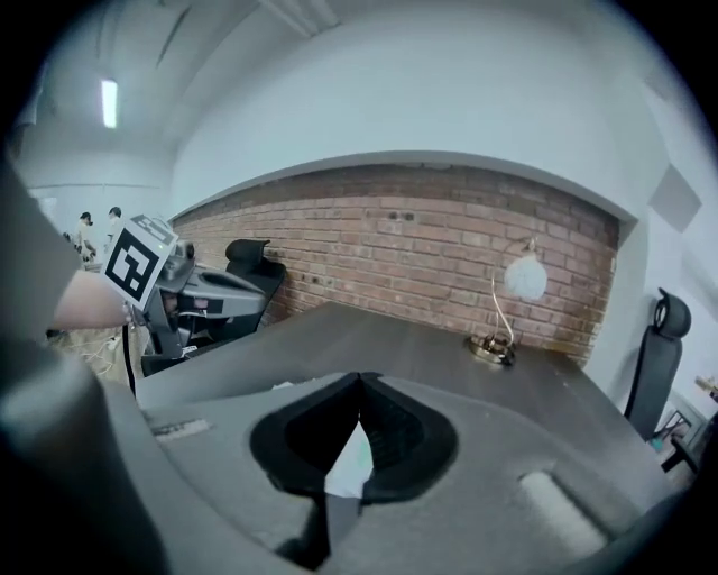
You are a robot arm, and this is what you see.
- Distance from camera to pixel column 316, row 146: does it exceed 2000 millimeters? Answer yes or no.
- No
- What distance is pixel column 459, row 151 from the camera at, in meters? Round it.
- The camera is 0.45 meters from pixel column 459, row 151.
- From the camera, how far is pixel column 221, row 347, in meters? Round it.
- Maybe 0.37 meters.
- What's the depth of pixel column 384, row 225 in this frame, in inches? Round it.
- It's about 29 inches away.
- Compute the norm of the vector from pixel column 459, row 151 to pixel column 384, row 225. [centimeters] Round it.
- Estimated: 43 centimeters.
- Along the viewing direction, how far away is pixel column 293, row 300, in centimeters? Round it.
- That's 104 centimeters.
